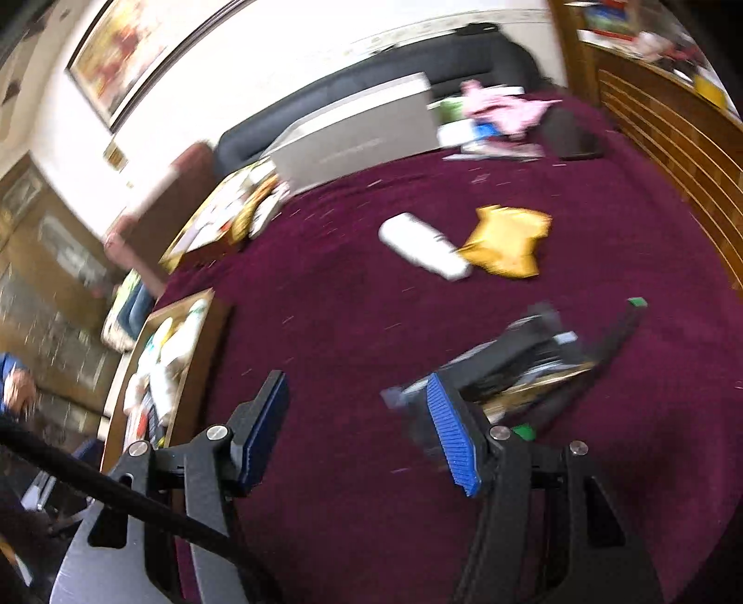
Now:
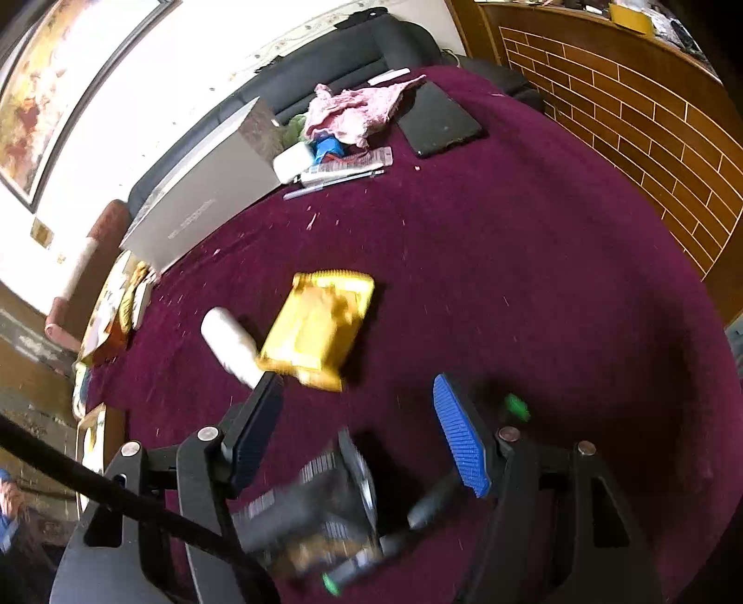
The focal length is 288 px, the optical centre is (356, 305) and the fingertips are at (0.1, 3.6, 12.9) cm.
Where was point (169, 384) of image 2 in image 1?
[315, 279]
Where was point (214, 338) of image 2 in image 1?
[397, 237]
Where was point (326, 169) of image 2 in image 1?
[486, 146]
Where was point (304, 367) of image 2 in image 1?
[503, 259]
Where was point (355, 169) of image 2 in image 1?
[511, 152]
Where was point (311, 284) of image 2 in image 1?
[503, 211]
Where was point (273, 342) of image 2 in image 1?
[477, 240]
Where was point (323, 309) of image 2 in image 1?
[516, 227]
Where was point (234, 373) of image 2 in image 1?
[423, 264]
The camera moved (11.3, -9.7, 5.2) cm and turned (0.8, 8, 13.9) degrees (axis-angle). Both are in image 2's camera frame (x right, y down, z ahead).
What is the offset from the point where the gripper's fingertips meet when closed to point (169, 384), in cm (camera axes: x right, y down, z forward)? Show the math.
Match in image 1: (315, 279)
Lens distortion: too large to triangulate
Estimated depth ≈ 26.4 cm
Right of the camera ≈ -21.0 cm
Down from the camera ≈ 8.9 cm
From the fingertips = (right, down, depth) - fingertips = (-21.0, 8.9, 26.4) - (0.1, 3.6, 12.9) = (-21.1, 5.3, 13.5) cm
Is that point where the fingertips would close? no
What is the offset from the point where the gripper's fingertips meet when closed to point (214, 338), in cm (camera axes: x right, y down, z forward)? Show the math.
Match in image 1: (397, 237)
Lens distortion: too large to triangulate
Estimated depth ≈ 21.7 cm
Right of the camera ≈ -11.8 cm
Down from the camera ≈ 2.7 cm
From the fingertips = (right, down, depth) - fingertips = (-11.8, 2.7, 21.7) - (0.1, 3.6, 12.9) = (-11.9, -0.9, 8.8) cm
Is that point where the fingertips would close? no
